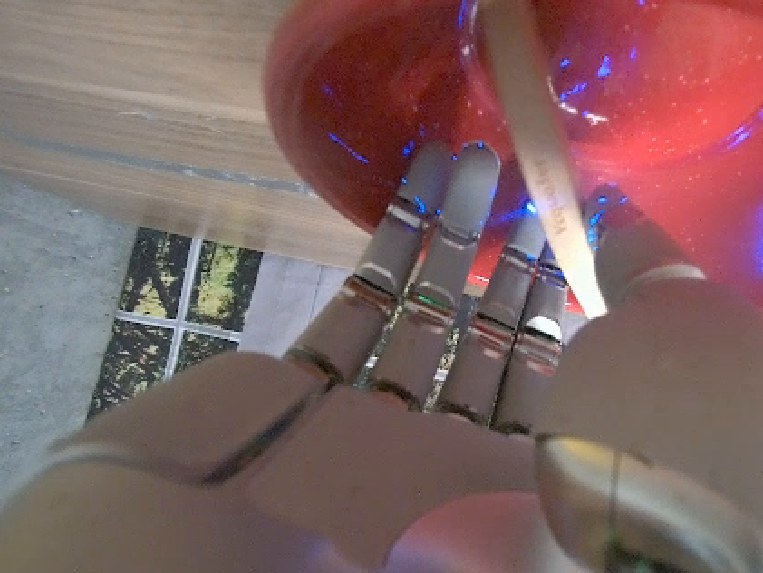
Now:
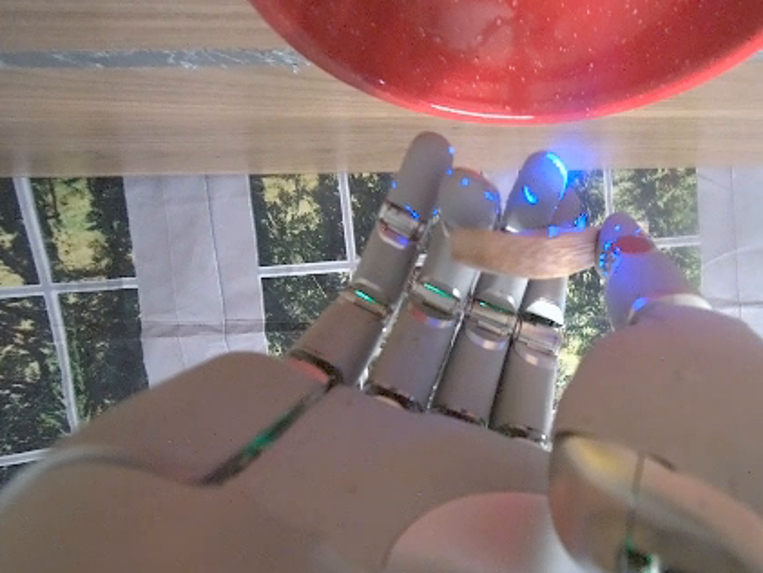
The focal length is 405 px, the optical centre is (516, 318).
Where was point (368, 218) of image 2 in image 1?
hidden
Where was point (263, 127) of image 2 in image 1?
[367, 243]
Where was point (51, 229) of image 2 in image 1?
[201, 279]
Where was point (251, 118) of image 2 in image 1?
[357, 235]
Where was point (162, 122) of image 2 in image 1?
[292, 225]
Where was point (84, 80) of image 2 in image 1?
[241, 191]
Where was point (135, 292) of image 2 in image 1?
[235, 345]
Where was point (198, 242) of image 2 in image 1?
[297, 316]
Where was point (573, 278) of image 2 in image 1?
hidden
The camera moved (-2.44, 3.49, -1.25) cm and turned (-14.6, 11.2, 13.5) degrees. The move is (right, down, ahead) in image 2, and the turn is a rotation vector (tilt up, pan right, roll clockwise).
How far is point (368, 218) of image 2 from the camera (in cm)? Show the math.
Match in image 1: hidden, so can't triangulate
Estimated depth ≈ 50.9 cm
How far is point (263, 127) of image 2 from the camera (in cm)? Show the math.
Match in image 1: (367, 243)
Lens distortion: small, but non-square pixels can throw off triangulation
Estimated depth ≈ 34.8 cm
